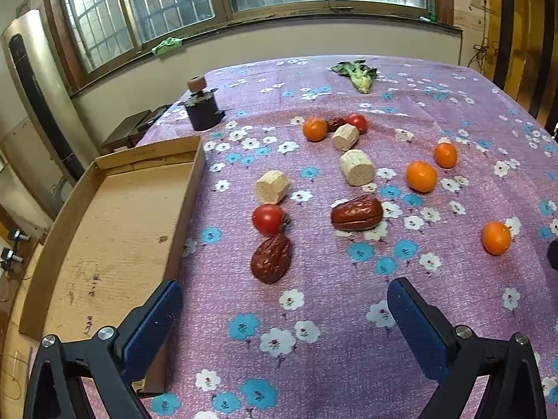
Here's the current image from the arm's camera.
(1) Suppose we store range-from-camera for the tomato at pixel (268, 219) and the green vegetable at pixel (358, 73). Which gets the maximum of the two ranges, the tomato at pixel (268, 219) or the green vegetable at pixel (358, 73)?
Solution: the green vegetable
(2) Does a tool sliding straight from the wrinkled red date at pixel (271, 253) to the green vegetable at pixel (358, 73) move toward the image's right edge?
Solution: yes
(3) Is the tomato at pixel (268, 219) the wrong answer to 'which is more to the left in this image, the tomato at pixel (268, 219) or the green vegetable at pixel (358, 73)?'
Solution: no
